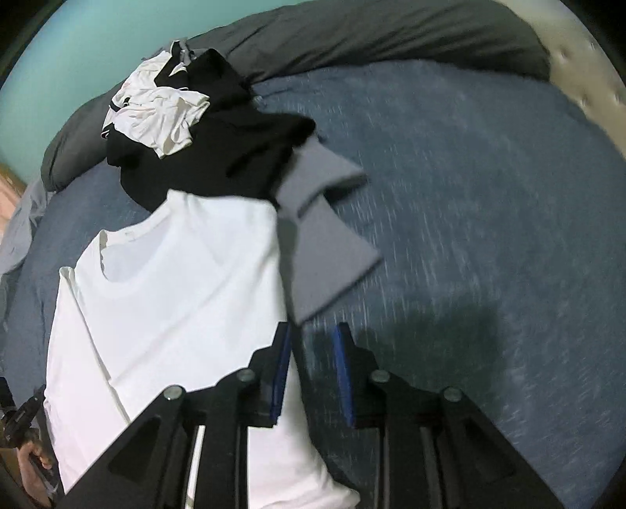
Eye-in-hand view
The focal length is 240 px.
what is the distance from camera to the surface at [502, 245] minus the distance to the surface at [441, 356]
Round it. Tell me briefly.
Looks like 2 centimeters.
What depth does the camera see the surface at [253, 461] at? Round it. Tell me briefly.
Close to 10 centimeters.
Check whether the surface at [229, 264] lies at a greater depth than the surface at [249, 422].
Yes.
